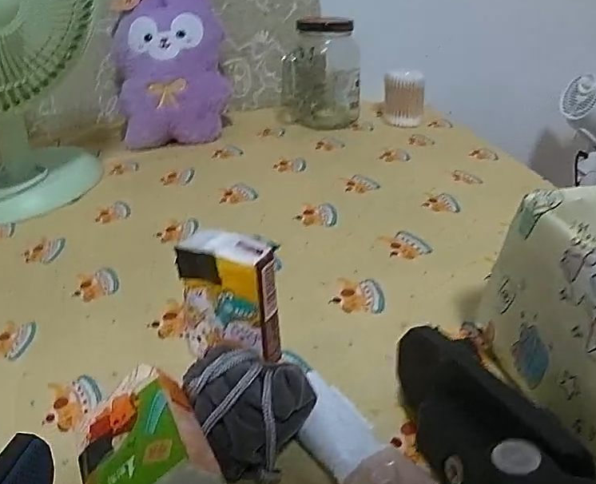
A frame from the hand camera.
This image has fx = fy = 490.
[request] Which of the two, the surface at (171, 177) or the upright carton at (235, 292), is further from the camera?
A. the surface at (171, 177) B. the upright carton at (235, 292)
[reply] A
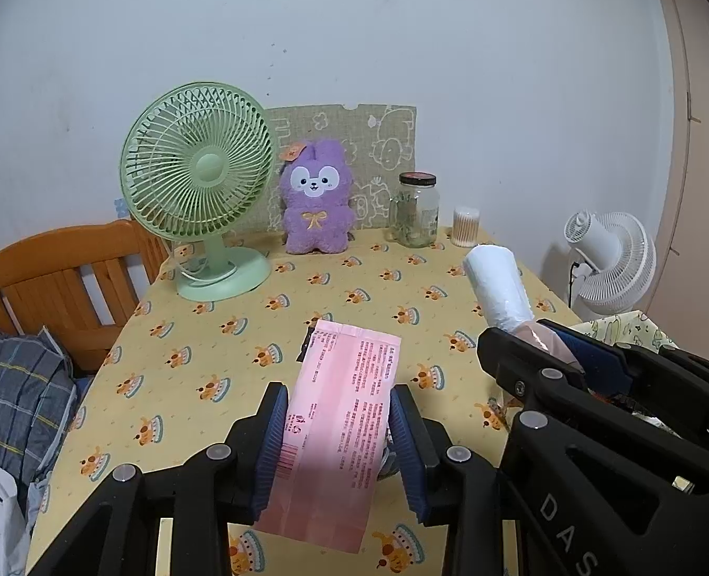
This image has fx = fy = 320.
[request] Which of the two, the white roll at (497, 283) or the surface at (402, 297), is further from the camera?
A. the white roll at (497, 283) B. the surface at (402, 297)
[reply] B
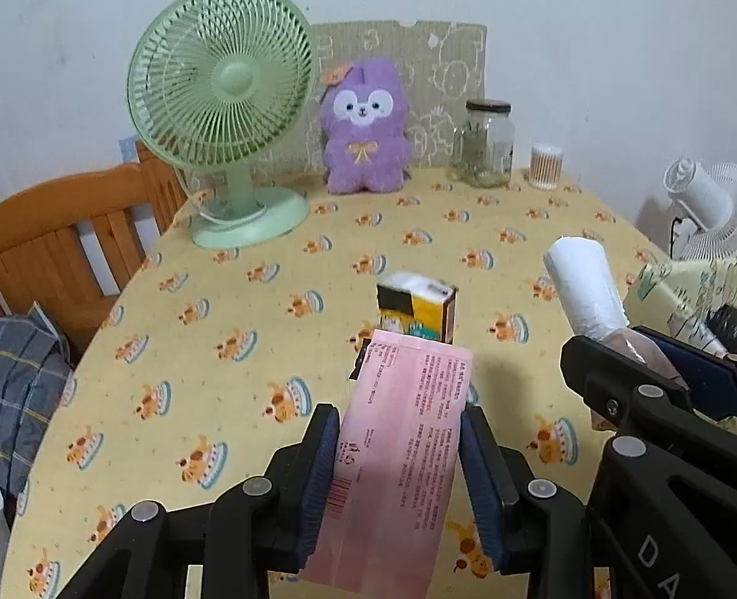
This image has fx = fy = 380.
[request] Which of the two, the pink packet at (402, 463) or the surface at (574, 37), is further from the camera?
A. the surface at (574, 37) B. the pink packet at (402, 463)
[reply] A
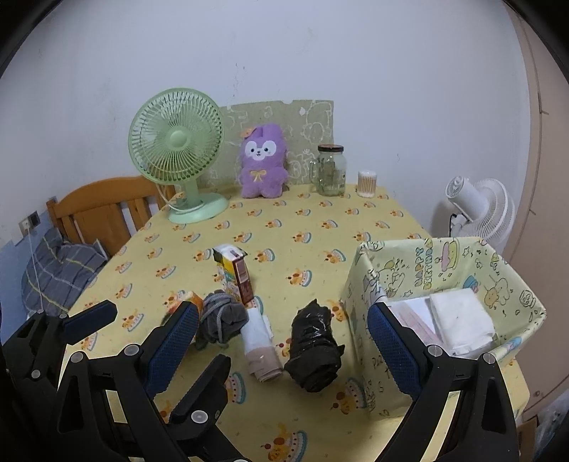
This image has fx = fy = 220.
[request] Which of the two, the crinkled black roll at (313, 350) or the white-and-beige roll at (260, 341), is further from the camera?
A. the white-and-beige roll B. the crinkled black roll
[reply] A
